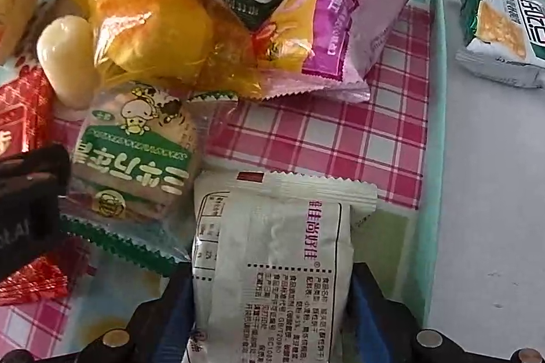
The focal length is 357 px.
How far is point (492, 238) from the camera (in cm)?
12.5
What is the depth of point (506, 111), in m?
0.147
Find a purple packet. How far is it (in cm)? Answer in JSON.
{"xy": [338, 19], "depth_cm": 11.7}
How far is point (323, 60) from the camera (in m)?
0.118
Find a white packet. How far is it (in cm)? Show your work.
Location: (274, 285)
Edge pixels: (193, 284), (347, 300)
Size in the image = √((347 - 193)² + (300 - 284)²) = 155 px
True size ≈ 4.8 cm
Depth = focal length · true size / size in the image = 357 · 4.8 / 155 = 11.1 cm
